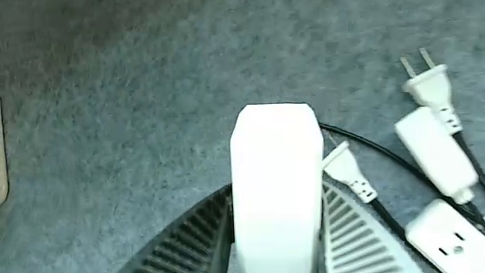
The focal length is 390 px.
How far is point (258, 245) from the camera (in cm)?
11.3
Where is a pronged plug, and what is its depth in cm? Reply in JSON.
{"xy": [426, 81], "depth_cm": 21.7}
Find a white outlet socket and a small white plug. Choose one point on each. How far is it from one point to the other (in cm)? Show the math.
White outlet socket: pixel (275, 155), depth: about 10.7 cm
Small white plug: pixel (348, 169), depth: about 23.6 cm
Offset across the image: about 4.7 cm
Depth offset = 23.6 - 10.7 = 12.9 cm
Distance = sqrt(offset across the image^2 + depth offset^2) = sqrt(4.7^2 + 12.9^2) = 13.7 cm
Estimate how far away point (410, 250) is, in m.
0.237
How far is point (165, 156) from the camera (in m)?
0.286
